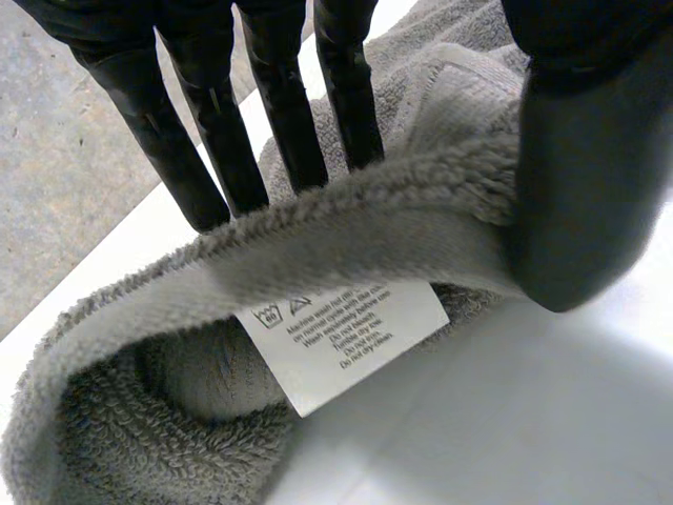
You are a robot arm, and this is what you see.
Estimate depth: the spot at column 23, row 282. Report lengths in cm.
51.7
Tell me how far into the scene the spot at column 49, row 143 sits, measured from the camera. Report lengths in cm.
49.5
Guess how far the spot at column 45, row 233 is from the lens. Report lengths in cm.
51.6
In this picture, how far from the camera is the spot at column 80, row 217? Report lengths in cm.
53.1
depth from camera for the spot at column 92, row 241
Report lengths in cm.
54.4
